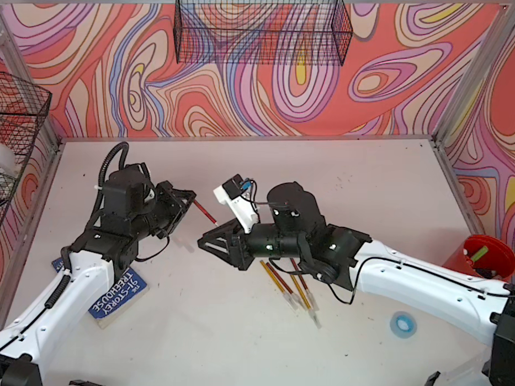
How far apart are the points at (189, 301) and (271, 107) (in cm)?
60.3
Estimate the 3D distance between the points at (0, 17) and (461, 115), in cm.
124.3
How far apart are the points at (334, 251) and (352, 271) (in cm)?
4.1
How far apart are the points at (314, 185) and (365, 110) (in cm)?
28.6
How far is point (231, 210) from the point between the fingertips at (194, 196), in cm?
17.7
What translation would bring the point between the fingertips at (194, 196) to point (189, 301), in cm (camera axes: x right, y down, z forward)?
-1.8, 24.1, 8.5
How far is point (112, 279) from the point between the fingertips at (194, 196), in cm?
27.9
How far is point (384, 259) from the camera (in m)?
0.53
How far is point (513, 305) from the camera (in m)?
0.48
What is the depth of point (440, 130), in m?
1.24
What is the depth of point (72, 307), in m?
0.50
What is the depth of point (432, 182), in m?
1.13
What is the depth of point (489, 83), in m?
1.04
